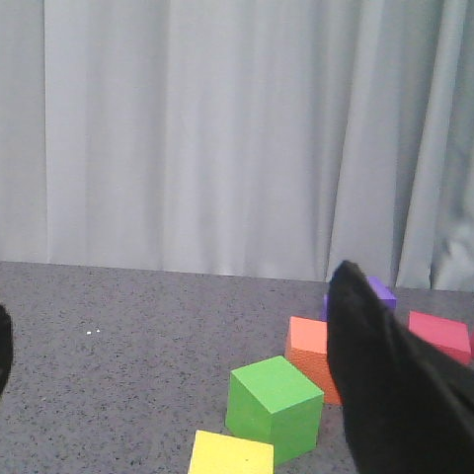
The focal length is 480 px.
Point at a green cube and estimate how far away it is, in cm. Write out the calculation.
Location: (275, 404)
Opposite edges: (231, 373), (315, 442)
Span in the image = √((315 − 231)² + (442 − 373)²) = 109 px
True span ≈ 9.7 cm
Depth = focal length × true span ÷ span in the image = 480 × 9.7 ÷ 109 = 42.7 cm
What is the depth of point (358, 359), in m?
0.09
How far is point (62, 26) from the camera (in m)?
0.68
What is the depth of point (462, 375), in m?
0.07
